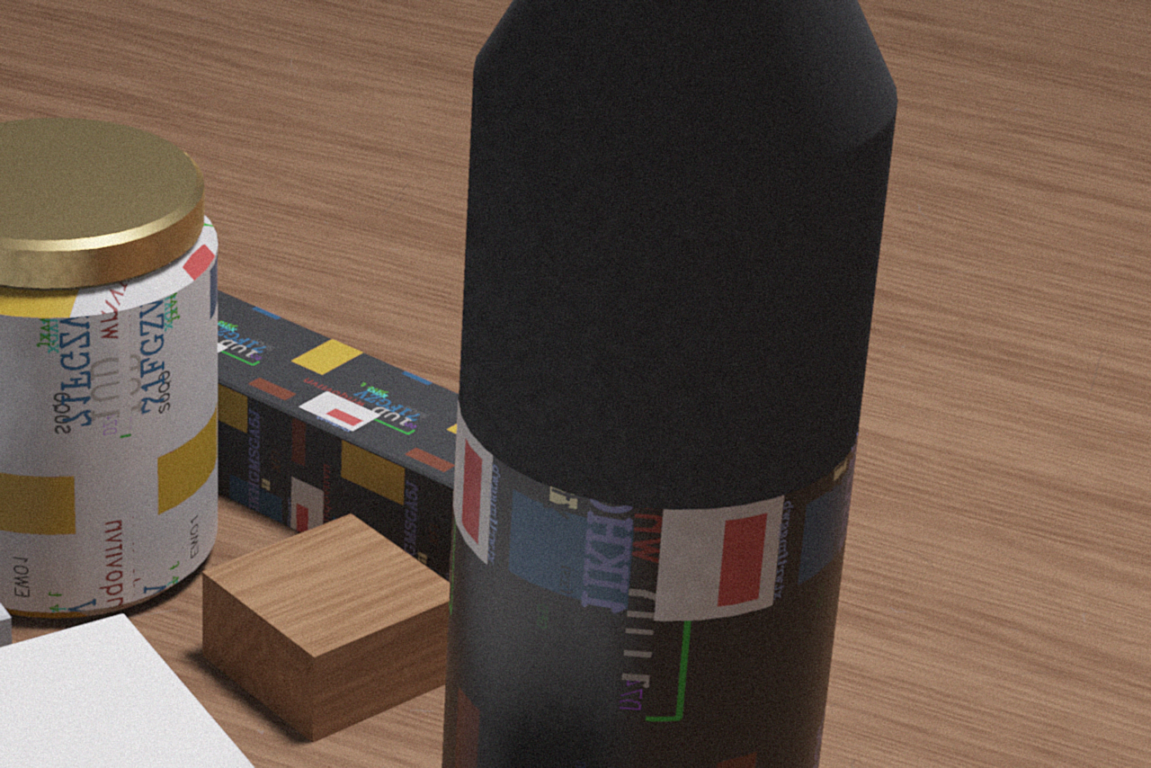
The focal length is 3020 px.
camera distance: the spot at pixel <472, 755> less than the block near <327, 626>?
Yes
How far off is the block near <327, 626> from the spot at pixel <405, 338>? Use a full sentence.
A string stretched from the spot at pixel <405, 338> to the block near <327, 626> would measure 21.7 centimeters.
Which of the spot at pixel <1094, 701> and the spot at pixel <696, 325> is at the front, depth-wise? Use a full sentence.
Checking the spot at pixel <1094, 701> against the spot at pixel <696, 325>, the one with less depth is the spot at pixel <696, 325>.
By how much does the camera's distance to the spot at pixel <405, 338> exceed its distance to the spot at pixel <134, 557>? Use a full sentence.
How much farther the spot at pixel <405, 338> is than the spot at pixel <134, 557> from the camera: 16.4 centimeters.
Which sits in front relative to the camera, the spot at pixel <277, 99> or the spot at pixel <473, 442>? Use a full sentence.
Between the spot at pixel <277, 99> and the spot at pixel <473, 442>, the one that comes first in depth is the spot at pixel <473, 442>.
If you measured straight from the spot at pixel <696, 325> to the spot at pixel <1094, 701> with a ruler, what would you get? Use a full sentence.
The estimated distance from the spot at pixel <1094, 701> to the spot at pixel <696, 325> is 28.8 centimeters.
